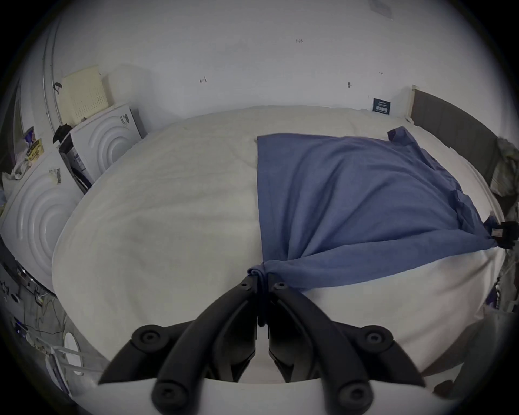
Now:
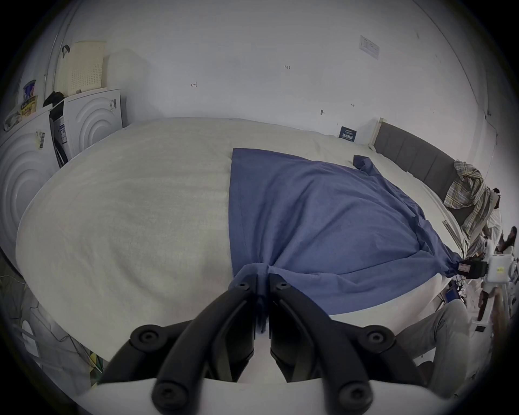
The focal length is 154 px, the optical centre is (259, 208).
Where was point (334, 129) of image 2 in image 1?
[366, 102]
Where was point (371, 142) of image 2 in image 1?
[407, 113]
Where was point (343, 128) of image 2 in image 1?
[375, 100]
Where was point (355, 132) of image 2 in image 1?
[389, 104]
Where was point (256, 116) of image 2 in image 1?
[278, 100]
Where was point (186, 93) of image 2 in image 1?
[198, 90]
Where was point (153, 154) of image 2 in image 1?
[164, 173]
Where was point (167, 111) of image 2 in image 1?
[183, 113]
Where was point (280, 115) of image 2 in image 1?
[304, 95]
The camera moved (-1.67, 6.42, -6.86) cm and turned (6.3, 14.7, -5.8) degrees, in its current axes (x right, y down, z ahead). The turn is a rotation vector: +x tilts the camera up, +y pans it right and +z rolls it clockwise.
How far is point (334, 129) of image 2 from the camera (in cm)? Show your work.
In image 1: (366, 102)
Lens distortion: too large to triangulate
Estimated depth: about 108.3 cm
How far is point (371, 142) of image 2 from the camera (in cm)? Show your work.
In image 1: (407, 113)
Lens distortion: too large to triangulate
Estimated depth: about 111.2 cm
